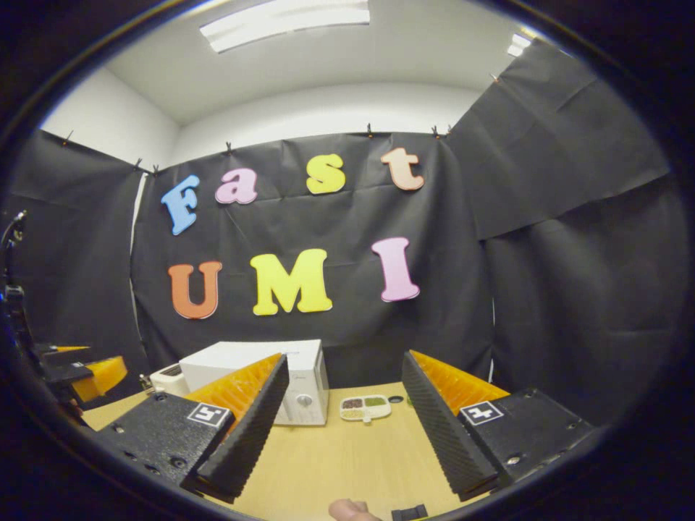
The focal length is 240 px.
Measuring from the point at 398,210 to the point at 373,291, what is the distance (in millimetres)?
411

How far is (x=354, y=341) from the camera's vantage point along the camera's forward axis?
890 mm

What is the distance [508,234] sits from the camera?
0.760 m

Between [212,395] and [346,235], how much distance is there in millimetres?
905

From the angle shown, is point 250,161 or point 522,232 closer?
point 522,232

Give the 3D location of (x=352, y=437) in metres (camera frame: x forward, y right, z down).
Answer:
(0.444, 0.023, 0.534)

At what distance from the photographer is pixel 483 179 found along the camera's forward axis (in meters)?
0.839

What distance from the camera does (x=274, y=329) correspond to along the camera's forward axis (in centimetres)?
91.2

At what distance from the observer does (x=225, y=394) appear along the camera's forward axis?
0.085 m

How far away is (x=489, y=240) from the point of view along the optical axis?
0.883m

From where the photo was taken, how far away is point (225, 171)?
99.8cm

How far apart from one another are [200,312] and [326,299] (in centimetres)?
60.1

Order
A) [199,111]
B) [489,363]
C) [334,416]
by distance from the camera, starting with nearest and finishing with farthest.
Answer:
[334,416] < [489,363] < [199,111]

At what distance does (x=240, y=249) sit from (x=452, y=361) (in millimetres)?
1109

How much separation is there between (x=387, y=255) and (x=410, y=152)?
0.622 metres

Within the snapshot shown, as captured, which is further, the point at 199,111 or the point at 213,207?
the point at 199,111

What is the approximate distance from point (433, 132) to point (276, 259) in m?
1.163

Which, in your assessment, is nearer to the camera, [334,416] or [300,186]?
[334,416]

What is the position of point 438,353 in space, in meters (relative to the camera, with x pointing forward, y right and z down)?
(0.873, 0.398, 0.452)

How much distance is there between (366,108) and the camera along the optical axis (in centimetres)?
127.6

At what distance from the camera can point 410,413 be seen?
0.534 meters

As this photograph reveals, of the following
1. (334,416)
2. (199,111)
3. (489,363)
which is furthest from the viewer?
(199,111)

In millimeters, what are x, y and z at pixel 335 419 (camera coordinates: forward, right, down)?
(549, -29, 549)
